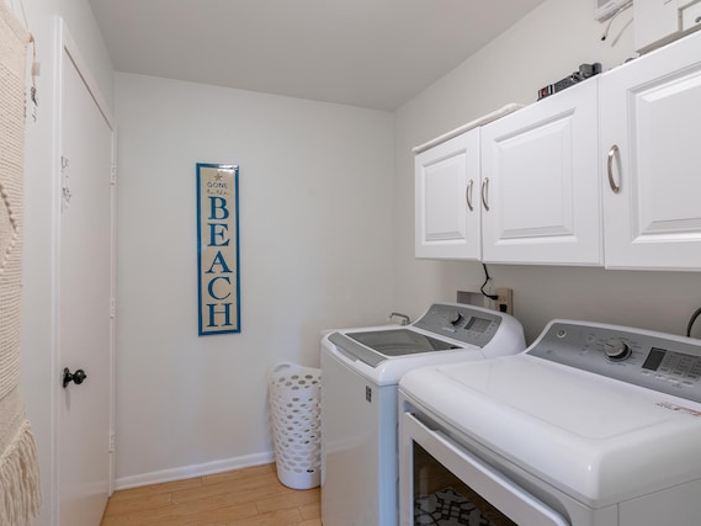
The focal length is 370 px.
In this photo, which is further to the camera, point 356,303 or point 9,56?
point 356,303

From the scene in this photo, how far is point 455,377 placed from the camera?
1.09 meters

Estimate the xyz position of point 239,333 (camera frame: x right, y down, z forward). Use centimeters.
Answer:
(-71, 45, 231)

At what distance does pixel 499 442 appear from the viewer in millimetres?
805

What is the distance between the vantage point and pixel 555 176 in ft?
3.90

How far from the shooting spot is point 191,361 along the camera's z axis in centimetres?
221

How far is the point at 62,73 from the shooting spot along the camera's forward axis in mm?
1174

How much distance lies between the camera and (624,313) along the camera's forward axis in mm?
1352

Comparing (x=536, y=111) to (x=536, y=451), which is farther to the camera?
(x=536, y=111)

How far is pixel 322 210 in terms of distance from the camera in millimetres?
2537

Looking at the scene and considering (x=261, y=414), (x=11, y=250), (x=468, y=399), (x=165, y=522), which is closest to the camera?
(x=11, y=250)

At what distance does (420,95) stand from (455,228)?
4.13ft

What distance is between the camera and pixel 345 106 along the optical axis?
260 centimetres

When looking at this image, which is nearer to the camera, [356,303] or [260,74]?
[260,74]

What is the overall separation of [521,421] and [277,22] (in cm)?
184

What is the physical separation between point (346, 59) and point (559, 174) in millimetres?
1366

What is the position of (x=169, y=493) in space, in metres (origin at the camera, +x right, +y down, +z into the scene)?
(-1.03, 1.31, 2.04)

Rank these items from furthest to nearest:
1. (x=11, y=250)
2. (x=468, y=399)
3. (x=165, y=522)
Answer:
(x=165, y=522) → (x=468, y=399) → (x=11, y=250)

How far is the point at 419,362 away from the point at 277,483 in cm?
145

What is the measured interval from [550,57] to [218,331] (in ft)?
7.29

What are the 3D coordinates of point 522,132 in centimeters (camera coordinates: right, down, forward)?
(60, -45, 130)

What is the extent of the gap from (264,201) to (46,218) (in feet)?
4.53

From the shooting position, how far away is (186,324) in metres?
2.20
